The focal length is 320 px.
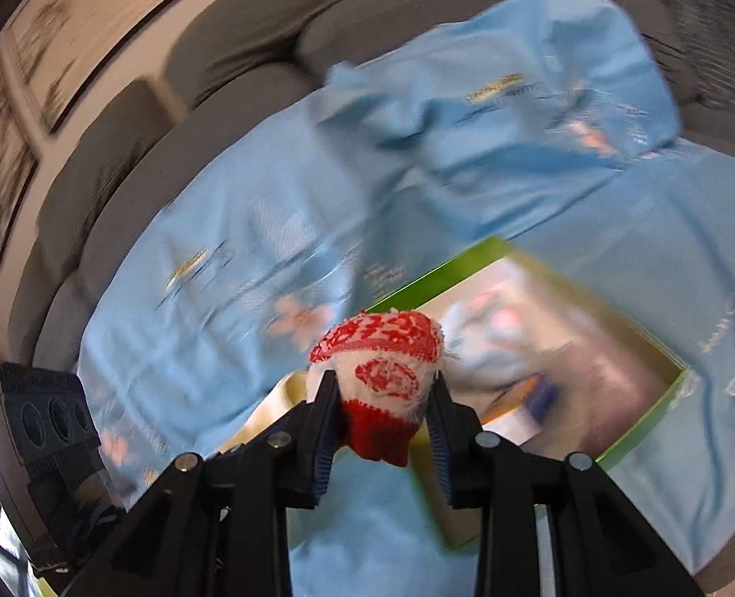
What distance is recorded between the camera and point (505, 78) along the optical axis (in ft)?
1.073

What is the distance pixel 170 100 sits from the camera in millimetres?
578

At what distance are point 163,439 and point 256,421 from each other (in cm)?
32.9

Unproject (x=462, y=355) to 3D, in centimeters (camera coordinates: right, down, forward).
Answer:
(8.3, 4.9, 26.3)

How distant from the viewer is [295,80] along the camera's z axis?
1.564 feet

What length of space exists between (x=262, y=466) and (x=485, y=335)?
235 millimetres

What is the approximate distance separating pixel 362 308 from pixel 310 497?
378 mm

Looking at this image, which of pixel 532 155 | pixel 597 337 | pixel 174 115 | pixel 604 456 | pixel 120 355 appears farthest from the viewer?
pixel 174 115

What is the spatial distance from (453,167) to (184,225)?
16.21 inches

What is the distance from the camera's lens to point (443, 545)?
0.452 feet

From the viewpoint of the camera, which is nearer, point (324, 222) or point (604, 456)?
point (604, 456)

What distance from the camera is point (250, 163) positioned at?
38.6 cm

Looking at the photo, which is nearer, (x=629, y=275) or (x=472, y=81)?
(x=629, y=275)

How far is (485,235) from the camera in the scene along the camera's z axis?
43.6cm

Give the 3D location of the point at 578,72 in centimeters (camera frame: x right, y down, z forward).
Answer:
(33.0, -36.6, 31.8)

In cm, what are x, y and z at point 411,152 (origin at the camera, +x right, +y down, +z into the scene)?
(6.1, -21.1, 41.7)

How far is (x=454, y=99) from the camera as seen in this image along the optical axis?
1.126 ft

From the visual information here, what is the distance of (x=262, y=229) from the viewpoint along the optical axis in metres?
0.399

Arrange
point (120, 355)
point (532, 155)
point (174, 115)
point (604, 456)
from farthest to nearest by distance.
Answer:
point (174, 115)
point (120, 355)
point (532, 155)
point (604, 456)

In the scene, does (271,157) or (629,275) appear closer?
(629,275)

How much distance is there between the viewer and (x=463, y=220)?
0.430 metres

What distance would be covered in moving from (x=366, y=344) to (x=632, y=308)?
293 mm

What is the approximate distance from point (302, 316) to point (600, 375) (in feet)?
1.214
